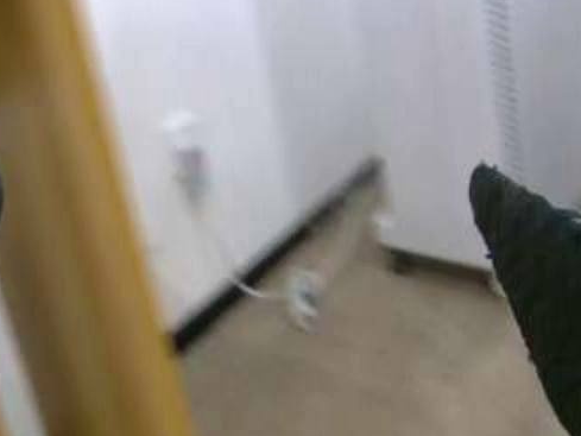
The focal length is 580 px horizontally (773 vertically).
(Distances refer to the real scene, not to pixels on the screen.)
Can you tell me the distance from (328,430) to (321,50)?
0.794 m

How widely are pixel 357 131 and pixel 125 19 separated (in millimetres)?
735

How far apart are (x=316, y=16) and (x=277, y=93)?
196 millimetres

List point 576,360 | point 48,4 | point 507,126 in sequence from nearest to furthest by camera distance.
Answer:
point 576,360 → point 48,4 → point 507,126

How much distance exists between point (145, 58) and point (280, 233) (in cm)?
51.5

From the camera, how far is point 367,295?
1.347 metres

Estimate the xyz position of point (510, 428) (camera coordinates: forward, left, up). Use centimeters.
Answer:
(95.3, -32.7, -23.9)

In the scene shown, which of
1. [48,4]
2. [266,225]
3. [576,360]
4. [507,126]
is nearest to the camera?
[576,360]

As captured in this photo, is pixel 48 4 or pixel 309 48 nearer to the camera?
pixel 48 4

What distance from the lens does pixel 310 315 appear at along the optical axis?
133.1 centimetres

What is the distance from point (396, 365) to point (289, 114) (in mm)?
579

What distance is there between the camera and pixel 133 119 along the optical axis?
1207 mm

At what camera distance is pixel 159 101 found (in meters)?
1.246

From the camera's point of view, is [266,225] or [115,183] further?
[266,225]

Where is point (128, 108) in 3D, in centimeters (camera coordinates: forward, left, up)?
(119.7, 34.7, 17.6)

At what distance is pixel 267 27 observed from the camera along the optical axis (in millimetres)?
1418

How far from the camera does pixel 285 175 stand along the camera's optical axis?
59.51 inches

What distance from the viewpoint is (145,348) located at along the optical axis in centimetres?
43.9

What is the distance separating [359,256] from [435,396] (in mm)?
484

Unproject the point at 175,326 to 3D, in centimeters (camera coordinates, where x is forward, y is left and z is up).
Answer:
(133.9, 27.3, -19.0)

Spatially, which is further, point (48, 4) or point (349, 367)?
point (349, 367)

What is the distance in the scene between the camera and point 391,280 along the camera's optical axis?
137.0 cm

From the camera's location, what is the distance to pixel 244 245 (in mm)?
1456
